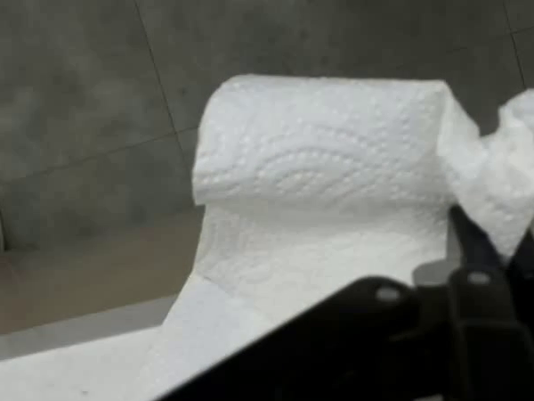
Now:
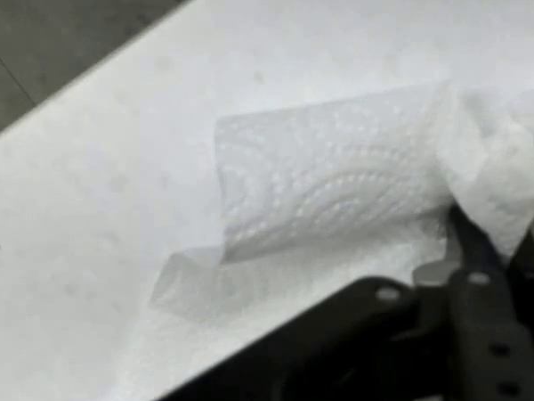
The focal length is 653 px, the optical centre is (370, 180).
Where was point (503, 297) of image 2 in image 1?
on the gripper
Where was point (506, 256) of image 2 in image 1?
on the gripper
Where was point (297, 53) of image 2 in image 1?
hidden
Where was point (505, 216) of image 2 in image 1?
moved
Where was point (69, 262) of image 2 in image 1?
out of view
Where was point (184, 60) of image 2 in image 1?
hidden
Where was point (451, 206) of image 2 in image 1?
moved
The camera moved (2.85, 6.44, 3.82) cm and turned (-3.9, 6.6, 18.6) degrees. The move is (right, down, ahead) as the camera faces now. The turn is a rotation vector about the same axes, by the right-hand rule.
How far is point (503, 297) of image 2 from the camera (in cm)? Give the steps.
In image 1: it moves with the camera, so can't triangulate
Estimated depth ≈ 12.1 cm
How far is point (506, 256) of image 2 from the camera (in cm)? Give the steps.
In image 1: it moves with the camera, so can't triangulate
Estimated depth ≈ 14.5 cm
